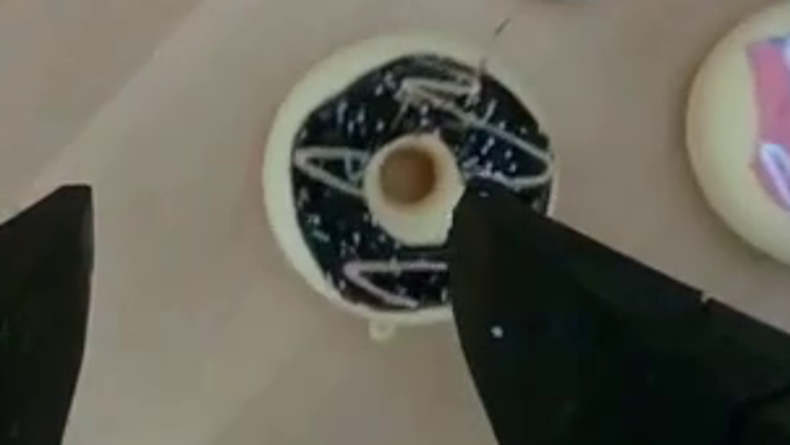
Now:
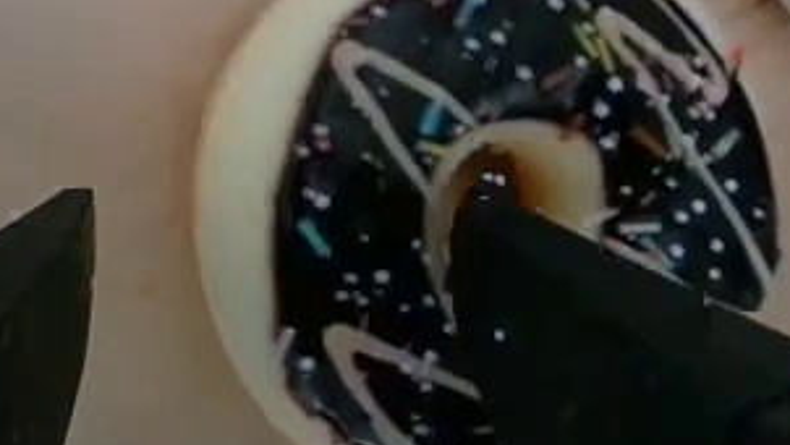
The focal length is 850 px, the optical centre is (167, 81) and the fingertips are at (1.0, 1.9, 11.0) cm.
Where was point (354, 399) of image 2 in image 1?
[367, 290]
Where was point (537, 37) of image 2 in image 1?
[378, 108]
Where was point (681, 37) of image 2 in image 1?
[445, 73]
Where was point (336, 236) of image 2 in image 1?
[329, 231]
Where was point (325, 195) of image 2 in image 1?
[316, 217]
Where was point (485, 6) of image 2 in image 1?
[348, 108]
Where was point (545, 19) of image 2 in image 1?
[378, 99]
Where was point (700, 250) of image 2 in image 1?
[501, 159]
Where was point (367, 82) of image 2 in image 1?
[314, 163]
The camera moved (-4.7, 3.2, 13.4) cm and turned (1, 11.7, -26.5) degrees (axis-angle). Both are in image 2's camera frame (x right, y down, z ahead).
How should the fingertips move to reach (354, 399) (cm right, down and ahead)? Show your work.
Match in image 1: (367, 290)
Lens distortion: small
Corrected for the turn = (367, 290) rotated by (-1, -11.7, 26.5) degrees = (81, 330)
Shift in x = 81 - 354 = -273 px
Pixels from centre = 81 - 167 = -86 px
Depth = (focal length * move right - pixels from centre * move ahead) / shift = (850 * (-4.7) - (-86) * 13.4) / (-273) = (-3995 - (-1152.4)) / (-273) = -2842.6 / (-273) = 10.4 cm
Right of the camera = (x - centre x) * depth / focal length = (354 - 167) * 10.4 / 850 = 2.3 cm
Down from the camera = (y - centre y) * depth / focal length = (399 - 81) * 10.4 / 850 = 3.9 cm
Offset = (right, down, depth) - fingertips = (2.3, 3.9, 10.4) - (1.0, 1.9, 11.0) = (1.3, 2.0, -0.6) cm
If I closed now, would that point be between the fingertips? maybe
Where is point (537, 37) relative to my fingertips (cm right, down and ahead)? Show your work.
Match in image 1: (378, 108)
Lens distortion: small
Corrected for the turn = (378, 108) rotated by (-1, -11.7, 26.5) degrees = (170, 172)
Shift in x = 170 - 537 = -367 px
Pixels from centre = 170 - 167 = 3 px
Depth = (focal length * move right - pixels from centre * move ahead) / shift = (850 * (-4.7) - 3 * 13.4) / (-367) = (-3995 - 40.2) / (-367) = -4035.2 / (-367) = 11.0 cm
Right of the camera = (x - centre x) * depth / focal length = (537 - 167) * 11.0 / 850 = 4.8 cm
Down from the camera = (y - centre y) * depth / focal length = (37 - 81) * 11.0 / 850 = -0.6 cm
Offset = (right, down, depth) - fingertips = (4.8, -0.6, 11.0) - (1.0, 1.9, 11.0) = (3.8, -2.5, 0.0) cm
If I closed now, would that point be between the fingertips? no
